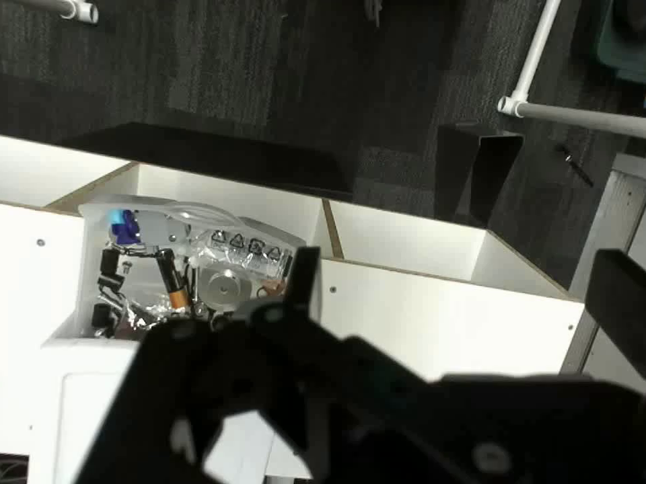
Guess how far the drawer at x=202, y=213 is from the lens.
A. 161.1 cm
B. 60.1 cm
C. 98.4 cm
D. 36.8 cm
D
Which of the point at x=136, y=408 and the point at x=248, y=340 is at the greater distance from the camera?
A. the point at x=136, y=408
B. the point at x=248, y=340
B
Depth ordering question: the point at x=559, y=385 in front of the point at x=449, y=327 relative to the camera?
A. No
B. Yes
B
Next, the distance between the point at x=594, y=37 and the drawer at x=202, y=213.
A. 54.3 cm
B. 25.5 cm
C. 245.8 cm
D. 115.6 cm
D
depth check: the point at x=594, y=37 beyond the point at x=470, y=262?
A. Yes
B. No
A
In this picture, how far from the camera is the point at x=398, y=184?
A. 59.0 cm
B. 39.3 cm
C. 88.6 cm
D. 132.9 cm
D
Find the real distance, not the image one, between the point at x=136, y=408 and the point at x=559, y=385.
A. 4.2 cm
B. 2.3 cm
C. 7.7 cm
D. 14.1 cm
C
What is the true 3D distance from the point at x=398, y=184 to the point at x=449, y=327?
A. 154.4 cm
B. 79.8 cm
B
